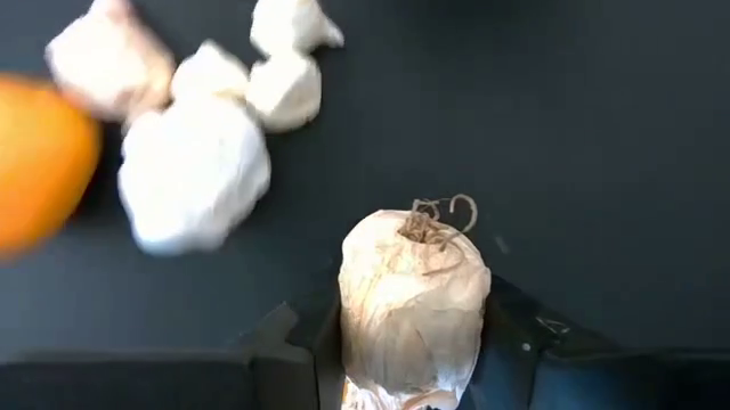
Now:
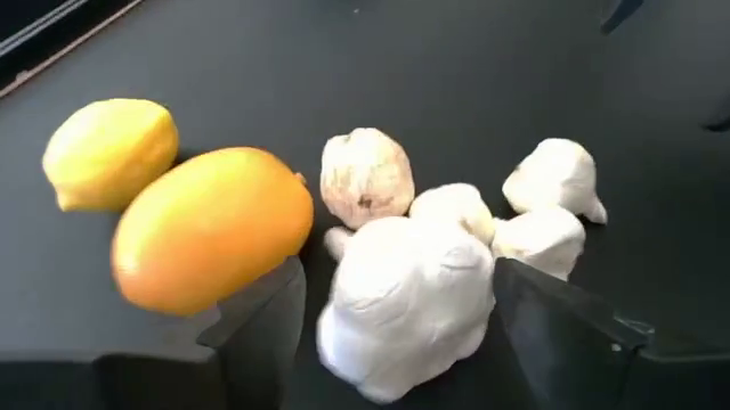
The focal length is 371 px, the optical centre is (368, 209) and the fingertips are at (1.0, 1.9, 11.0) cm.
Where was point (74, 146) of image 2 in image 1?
out of view
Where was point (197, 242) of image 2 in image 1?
out of view
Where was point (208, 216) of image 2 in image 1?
out of view
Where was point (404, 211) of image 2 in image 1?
[164, 95]
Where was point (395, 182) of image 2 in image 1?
[144, 69]
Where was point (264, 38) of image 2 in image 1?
out of view
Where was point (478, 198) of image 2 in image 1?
[223, 63]
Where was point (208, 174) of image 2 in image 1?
out of view
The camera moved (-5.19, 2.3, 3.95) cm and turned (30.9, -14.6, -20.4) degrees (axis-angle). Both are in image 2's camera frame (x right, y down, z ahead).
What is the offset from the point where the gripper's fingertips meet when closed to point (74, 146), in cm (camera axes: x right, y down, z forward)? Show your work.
In image 1: out of view, so can't triangulate
Depth ~ 17.5 cm
Right of the camera ~ -14.1 cm
Down from the camera ~ -3.0 cm
Offset = (right, down, depth) - fingertips = (-14.1, -3.0, 17.5) - (1.0, 1.9, 11.0) = (-15.1, -4.9, 6.5) cm
Between the fingers? no
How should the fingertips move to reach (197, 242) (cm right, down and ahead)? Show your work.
In image 1: out of view, so can't triangulate
Depth ~ 13.3 cm
Right of the camera = (x - centre x) * depth / focal length = (197 - 368) * 13.3 / 371 = -6.1 cm
Down from the camera = (y - centre y) * depth / focal length = (242 - 209) * 13.3 / 371 = 1.2 cm
Offset = (right, down, depth) - fingertips = (-6.1, 1.2, 13.3) - (1.0, 1.9, 11.0) = (-7.1, -0.7, 2.3) cm
Between the fingers? no
